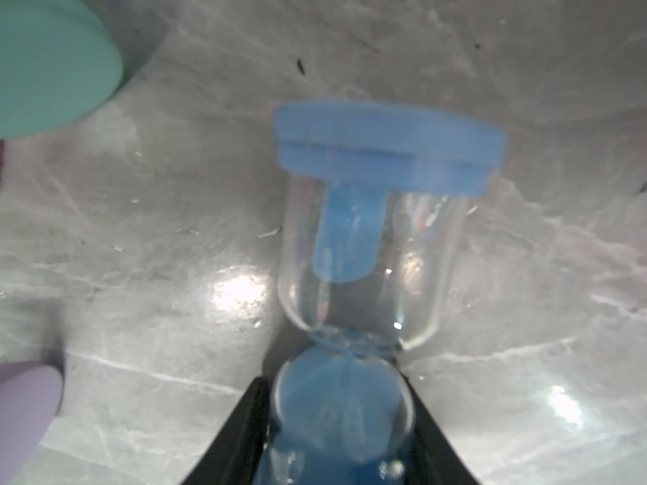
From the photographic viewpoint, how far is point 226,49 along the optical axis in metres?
0.070

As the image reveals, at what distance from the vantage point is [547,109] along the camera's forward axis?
0.242 ft

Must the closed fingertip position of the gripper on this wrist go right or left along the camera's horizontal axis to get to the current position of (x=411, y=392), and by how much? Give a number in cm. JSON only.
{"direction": "right", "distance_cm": 2.5}

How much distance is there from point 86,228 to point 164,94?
4.6 centimetres

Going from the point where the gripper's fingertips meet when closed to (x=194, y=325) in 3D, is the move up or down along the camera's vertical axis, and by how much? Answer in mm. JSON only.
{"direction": "up", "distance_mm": 23}

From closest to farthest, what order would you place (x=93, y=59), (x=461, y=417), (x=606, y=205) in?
(x=93, y=59) → (x=606, y=205) → (x=461, y=417)

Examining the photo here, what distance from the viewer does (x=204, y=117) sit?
0.243 ft

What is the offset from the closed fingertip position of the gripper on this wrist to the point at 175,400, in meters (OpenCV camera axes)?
(-0.057, 0.004, 0.003)

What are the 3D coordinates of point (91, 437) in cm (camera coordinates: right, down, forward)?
(-8.9, 7.0, 10.3)

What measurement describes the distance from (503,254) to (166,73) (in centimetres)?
10.8

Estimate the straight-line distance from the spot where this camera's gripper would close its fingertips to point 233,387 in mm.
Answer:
35

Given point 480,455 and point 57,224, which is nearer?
point 57,224

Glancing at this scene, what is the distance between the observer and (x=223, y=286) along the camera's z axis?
0.286 feet

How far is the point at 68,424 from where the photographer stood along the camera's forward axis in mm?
102

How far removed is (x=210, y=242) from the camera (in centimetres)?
8.3

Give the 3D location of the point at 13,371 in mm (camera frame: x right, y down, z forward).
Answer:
(-93, 36, 80)

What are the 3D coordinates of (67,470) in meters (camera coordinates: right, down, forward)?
(-0.103, 0.085, 0.108)

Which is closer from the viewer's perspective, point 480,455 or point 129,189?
point 129,189

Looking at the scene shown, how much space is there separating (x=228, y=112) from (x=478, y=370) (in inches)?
4.34

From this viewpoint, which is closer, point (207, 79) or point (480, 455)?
point (207, 79)

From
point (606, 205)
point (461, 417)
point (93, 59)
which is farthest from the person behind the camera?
point (461, 417)

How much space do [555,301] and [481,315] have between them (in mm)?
23

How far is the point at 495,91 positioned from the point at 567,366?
8.7 cm

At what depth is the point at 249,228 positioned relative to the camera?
8.2cm

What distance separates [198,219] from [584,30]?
11.3cm

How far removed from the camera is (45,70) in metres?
0.057

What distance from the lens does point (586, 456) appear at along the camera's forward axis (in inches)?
4.12
